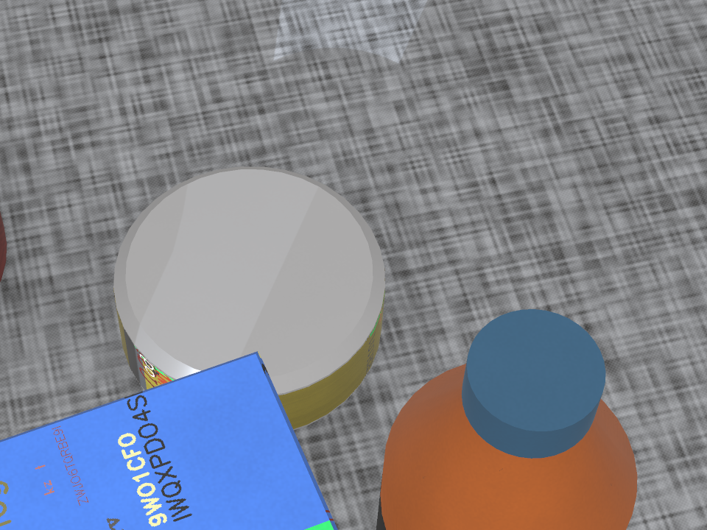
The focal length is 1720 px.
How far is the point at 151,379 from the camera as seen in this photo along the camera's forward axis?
1.744 ft

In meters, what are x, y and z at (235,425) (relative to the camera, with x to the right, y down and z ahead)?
(-0.021, 0.029, 0.310)

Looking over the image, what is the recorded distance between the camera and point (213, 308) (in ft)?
1.730

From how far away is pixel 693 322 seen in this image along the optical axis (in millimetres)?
571

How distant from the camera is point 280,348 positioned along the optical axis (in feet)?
1.708

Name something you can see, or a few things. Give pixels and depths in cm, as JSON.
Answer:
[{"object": "can", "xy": [253, 285], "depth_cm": 53.2}]

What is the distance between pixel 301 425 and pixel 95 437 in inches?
9.26

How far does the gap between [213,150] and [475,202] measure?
93 mm

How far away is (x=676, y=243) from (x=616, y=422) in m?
0.186

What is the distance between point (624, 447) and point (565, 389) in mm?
49

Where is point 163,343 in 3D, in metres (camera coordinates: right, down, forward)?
(-0.057, 0.024, 0.520)

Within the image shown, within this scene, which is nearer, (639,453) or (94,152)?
(639,453)

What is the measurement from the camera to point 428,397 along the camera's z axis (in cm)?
40.8

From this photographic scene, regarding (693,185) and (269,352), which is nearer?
(269,352)

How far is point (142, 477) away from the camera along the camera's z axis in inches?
11.96

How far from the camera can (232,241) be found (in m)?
0.541

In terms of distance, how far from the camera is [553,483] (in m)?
0.383

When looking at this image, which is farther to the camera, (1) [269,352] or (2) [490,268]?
(2) [490,268]
